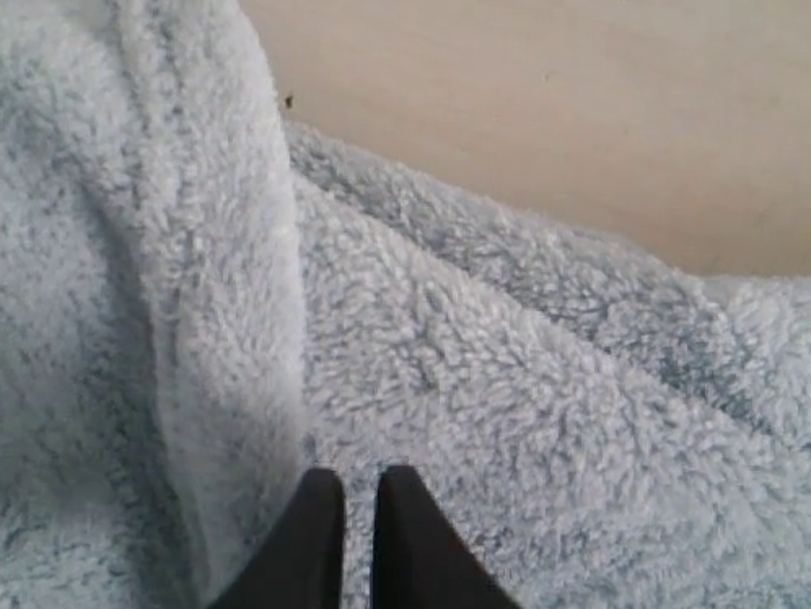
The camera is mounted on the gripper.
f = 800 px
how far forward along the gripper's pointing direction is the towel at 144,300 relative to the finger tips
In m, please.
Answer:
Along the gripper's pointing direction, the towel at 144,300 lies ahead of the fingertips by 0.028 m.
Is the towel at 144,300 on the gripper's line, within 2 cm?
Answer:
no
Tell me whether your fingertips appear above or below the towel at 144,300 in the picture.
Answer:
The fingertips appear below the towel at 144,300 in the picture.
